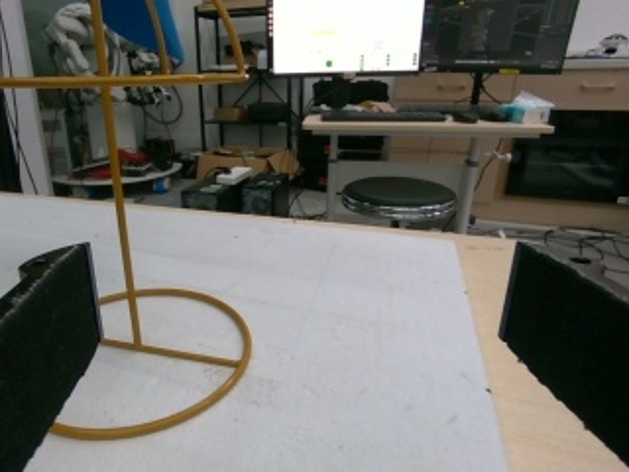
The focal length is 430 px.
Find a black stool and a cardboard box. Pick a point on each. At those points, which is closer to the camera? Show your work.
Black stool: at (407, 201), depth ≈ 113.7 cm
Cardboard box: at (266, 160), depth ≈ 269.2 cm
Comparison: 113.7 < 269.2
Answer: black stool
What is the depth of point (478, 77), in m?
1.699
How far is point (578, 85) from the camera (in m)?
2.051
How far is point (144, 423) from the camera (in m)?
0.230
